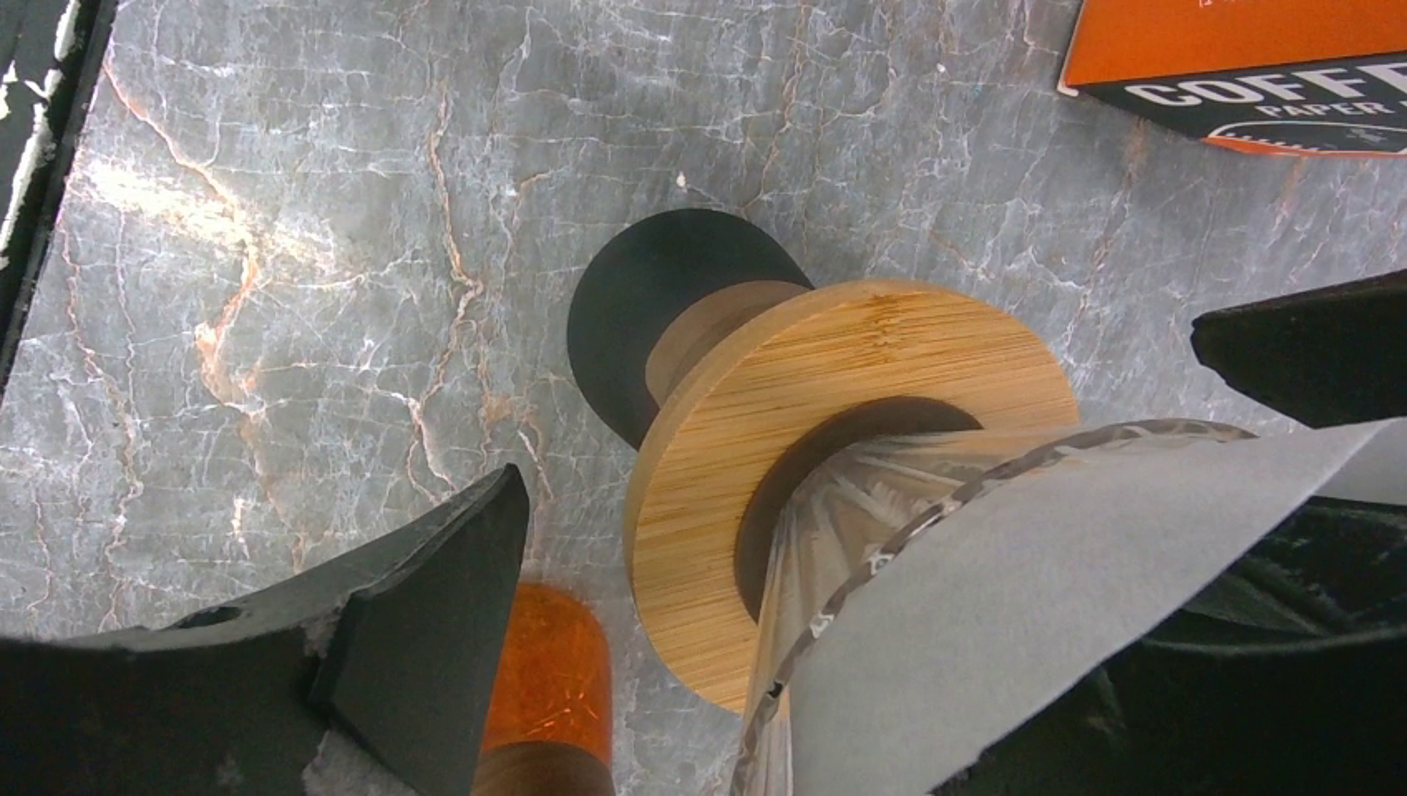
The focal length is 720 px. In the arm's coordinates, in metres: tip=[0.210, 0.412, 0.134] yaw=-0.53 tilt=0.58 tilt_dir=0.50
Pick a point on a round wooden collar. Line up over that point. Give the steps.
Round wooden collar: pixel (866, 340)
Where the gripper would land: (692, 480)
Error right in the image ≈ 0.026 m
Error up in the image ≈ 0.034 m
Image right, in the arm's axes = (cos(yaw), sin(yaw)) = (cos(-0.53), sin(-0.53)) = (0.863, -0.506)
Image up, in the arm's axes = (-sin(yaw), cos(yaw)) = (0.506, 0.863)
Move = error right × image right + error up × image up = 0.026 × (0.863, -0.506) + 0.034 × (0.506, 0.863) = (0.040, 0.016) m
New position = tip + move = (0.210, 0.412) + (0.040, 0.016) = (0.250, 0.428) m
Length of the move = √(0.040² + 0.016²) = 0.043 m
Lined up already (within 0.02 m)? 0.043 ≥ 0.02, so no
